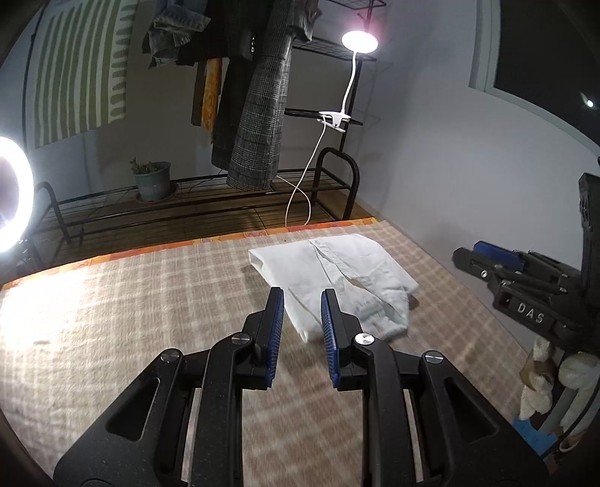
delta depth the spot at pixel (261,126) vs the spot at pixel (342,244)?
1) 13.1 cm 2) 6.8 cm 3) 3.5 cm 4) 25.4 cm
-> 1
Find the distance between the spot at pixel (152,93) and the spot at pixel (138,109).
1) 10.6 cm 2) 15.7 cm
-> 1
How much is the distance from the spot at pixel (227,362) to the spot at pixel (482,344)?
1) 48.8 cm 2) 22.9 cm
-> 1
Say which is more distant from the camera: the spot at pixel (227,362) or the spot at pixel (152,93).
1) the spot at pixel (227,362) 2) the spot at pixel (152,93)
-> 2
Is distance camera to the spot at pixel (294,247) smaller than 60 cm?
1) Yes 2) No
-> 1
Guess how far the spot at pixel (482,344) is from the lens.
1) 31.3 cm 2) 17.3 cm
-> 1
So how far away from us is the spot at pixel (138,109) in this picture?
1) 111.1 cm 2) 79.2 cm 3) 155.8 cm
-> 2
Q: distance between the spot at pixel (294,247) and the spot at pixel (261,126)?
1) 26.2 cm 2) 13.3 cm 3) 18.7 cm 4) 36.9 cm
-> 4
